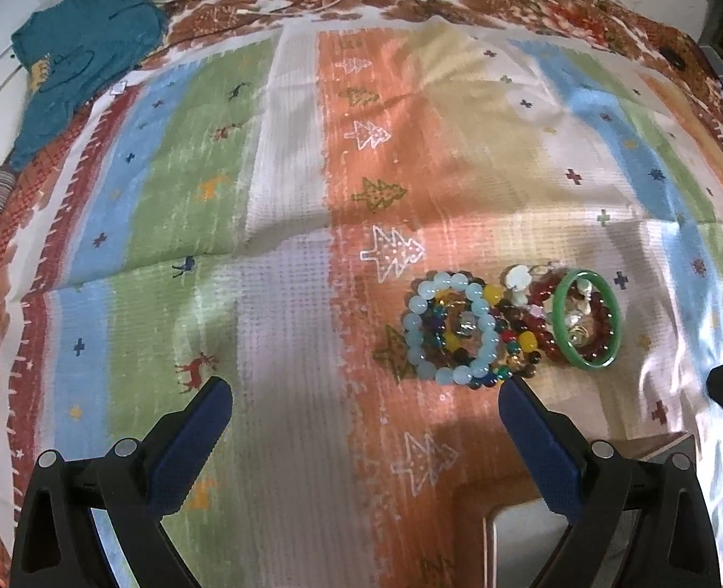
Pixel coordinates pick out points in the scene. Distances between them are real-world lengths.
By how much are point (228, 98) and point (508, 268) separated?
1.144 feet

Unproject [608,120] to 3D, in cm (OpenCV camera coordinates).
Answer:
(32.4, -22.6, 29.4)

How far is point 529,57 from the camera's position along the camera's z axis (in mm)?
351

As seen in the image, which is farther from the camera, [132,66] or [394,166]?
[132,66]

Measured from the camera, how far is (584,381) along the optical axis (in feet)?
0.611

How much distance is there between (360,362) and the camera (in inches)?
7.74

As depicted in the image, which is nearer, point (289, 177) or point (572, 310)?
point (572, 310)

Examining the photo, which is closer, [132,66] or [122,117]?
[122,117]

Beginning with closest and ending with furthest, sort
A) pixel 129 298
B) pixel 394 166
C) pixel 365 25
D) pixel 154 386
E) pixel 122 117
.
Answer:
pixel 154 386 < pixel 129 298 < pixel 394 166 < pixel 122 117 < pixel 365 25

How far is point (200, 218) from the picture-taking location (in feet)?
0.793

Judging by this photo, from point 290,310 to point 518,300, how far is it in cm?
15.4

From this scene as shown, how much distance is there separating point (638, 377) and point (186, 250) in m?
0.362

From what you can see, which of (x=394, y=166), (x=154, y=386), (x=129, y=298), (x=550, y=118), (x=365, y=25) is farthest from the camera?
(x=365, y=25)

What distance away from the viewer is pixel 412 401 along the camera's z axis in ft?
0.614

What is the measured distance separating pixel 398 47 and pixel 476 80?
0.120m

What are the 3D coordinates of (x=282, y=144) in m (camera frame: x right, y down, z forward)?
(-0.073, -0.137, 0.273)

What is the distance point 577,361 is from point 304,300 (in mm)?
189

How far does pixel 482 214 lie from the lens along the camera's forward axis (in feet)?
0.735

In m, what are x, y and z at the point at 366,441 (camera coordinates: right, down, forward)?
(0.002, 0.084, 0.174)

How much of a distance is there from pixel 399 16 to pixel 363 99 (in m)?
0.295

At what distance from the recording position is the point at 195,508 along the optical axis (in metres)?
0.154

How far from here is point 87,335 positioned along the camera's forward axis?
0.205 m

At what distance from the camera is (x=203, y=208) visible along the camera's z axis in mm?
246
